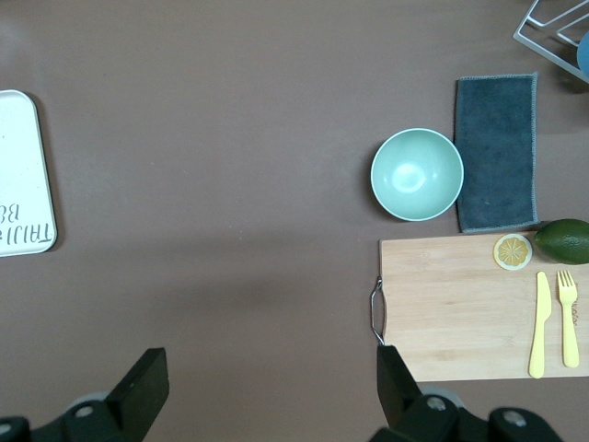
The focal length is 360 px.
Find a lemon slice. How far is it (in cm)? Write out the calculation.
Location: (512, 250)
Edges: (493, 252), (532, 252)
Span in the image = 532 − 493 = 39 px
Real span ≈ 6.0 cm
Distance from the camera = focal length × real span ÷ span in the image = 360 × 6.0 ÷ 39 = 55.4 cm
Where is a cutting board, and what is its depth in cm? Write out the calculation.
Location: (461, 313)
Edges: (483, 235), (488, 378)
Span in the image = √((488 − 483)² + (378 − 235)²) = 143 px
Real span ≈ 23.6 cm
Distance from the camera = focal length × real span ÷ span in the image = 360 × 23.6 ÷ 143 = 59.4 cm
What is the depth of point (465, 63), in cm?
55.0
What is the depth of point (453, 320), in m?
0.572
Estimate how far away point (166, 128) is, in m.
0.574
